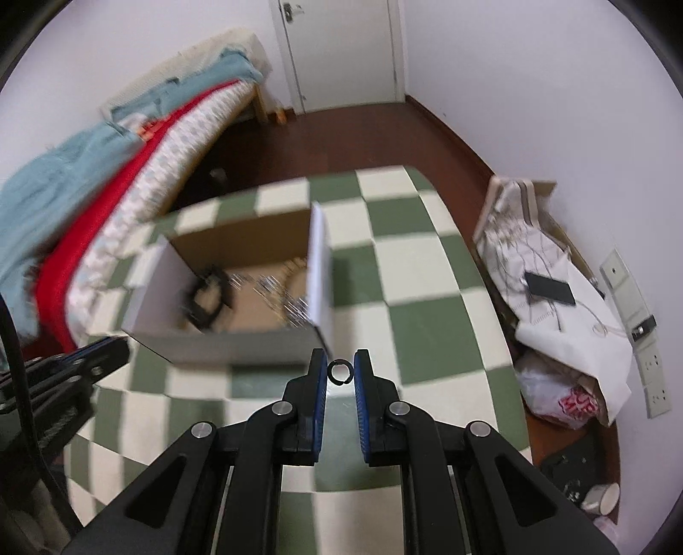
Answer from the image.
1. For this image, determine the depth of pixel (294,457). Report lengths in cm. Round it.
6 cm
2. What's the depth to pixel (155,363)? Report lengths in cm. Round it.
24 cm
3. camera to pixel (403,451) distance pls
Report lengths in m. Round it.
0.06 m
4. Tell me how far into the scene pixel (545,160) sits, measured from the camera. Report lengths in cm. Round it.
60 cm
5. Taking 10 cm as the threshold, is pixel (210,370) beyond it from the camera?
yes
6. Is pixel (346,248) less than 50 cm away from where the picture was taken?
yes
